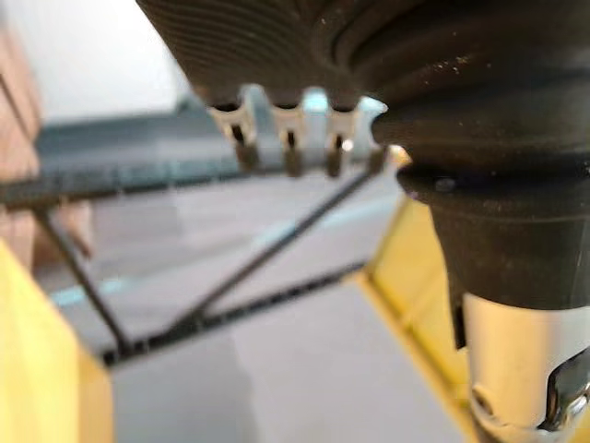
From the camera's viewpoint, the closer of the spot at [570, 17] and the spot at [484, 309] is the spot at [570, 17].
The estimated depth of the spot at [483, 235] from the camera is 7.1 centimeters.
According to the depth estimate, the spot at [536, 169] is 5.6 centimeters from the camera.
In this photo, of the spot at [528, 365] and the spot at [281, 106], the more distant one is the spot at [281, 106].
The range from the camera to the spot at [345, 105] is 14.1 centimeters.
